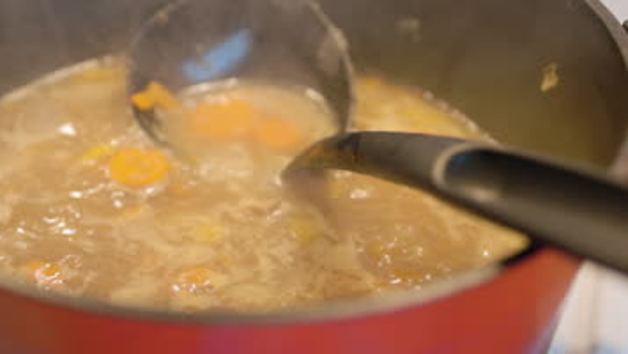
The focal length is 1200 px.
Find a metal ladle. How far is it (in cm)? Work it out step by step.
Location: (241, 45)
Edge pixels: (130, 48), (345, 43)
Size in the image = sqrt((345 - 130)^2 + (48 - 43)^2) = 215 px
Real size: about 8.8 cm
Depth = focal length * real size / size in the image = 1200 * 8.8 / 215 = 49.1 cm
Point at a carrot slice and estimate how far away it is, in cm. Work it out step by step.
Location: (222, 119)
Edge pixels: (190, 123), (255, 117)
Size in the image = sqrt((255 - 190)^2 + (123 - 117)^2) = 65 px
Real size: about 2.6 cm
Depth = focal length * real size / size in the image = 1200 * 2.6 / 65 = 48.0 cm
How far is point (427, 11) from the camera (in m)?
0.467
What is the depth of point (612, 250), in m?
0.291
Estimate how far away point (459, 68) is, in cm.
47.0
